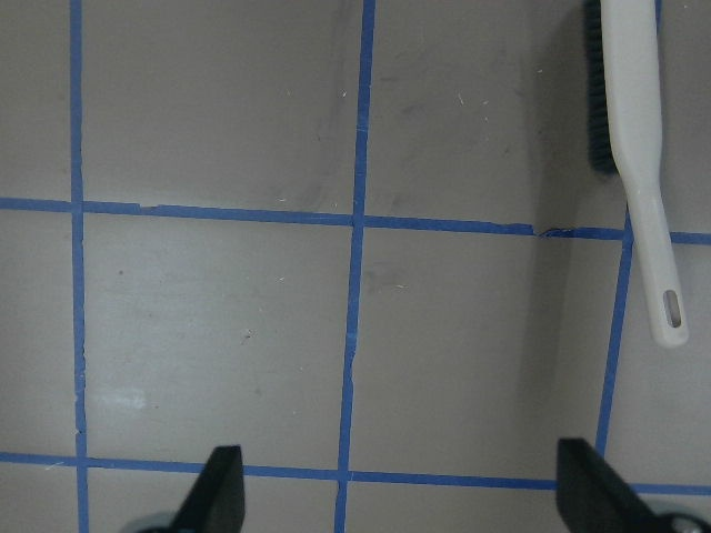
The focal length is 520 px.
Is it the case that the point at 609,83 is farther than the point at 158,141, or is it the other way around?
the point at 158,141

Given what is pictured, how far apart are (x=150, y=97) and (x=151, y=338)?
210mm

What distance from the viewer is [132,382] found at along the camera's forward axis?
1.545 ft

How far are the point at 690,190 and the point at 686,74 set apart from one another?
3.82 inches

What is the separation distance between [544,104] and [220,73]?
0.897ft

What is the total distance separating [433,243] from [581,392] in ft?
0.642

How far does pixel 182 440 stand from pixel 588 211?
1.381ft

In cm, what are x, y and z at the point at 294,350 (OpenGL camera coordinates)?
(-5.6, -7.4, -46.7)

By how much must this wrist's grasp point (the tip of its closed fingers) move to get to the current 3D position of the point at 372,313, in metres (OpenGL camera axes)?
(0.002, 0.017, -0.301)

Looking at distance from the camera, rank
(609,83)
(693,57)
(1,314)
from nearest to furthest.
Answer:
(609,83), (693,57), (1,314)

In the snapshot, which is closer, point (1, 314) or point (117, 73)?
point (117, 73)

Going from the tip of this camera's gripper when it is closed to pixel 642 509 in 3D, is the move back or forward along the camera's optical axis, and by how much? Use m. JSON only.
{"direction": "back", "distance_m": 0.049}

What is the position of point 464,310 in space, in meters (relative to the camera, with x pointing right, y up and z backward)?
(0.096, -0.037, -0.461)

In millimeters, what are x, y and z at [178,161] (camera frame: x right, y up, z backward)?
(-153, 92, -441)

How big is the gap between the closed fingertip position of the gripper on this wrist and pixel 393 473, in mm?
353

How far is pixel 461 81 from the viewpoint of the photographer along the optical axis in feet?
1.416

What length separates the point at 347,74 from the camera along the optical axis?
1.412 ft

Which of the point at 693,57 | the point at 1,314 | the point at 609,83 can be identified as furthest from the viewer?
the point at 1,314

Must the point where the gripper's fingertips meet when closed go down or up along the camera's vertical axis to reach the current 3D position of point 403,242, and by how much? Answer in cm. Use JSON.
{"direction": "up", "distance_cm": 8.1}

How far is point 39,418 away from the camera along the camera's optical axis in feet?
1.563

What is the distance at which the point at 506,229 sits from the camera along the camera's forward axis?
451 millimetres

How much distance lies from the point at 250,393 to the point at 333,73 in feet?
0.956

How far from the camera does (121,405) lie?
0.475 metres

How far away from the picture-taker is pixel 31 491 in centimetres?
48.8

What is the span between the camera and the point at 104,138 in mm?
437

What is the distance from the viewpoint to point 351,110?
0.435 meters

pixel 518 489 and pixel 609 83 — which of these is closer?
pixel 609 83
